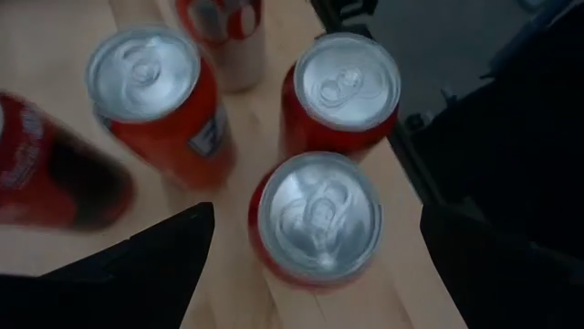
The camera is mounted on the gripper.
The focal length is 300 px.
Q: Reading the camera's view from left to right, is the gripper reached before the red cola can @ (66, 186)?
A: no
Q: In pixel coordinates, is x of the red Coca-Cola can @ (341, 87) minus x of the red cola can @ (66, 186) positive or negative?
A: positive
